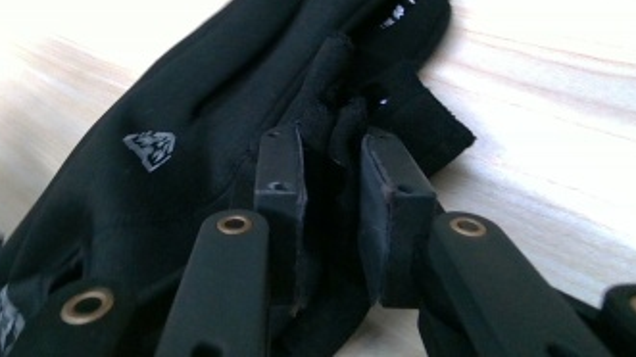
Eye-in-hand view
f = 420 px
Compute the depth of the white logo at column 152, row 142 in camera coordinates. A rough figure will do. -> approximately 14 cm
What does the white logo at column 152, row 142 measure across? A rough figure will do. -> approximately 1 cm
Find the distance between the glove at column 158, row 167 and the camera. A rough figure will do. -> approximately 13 cm
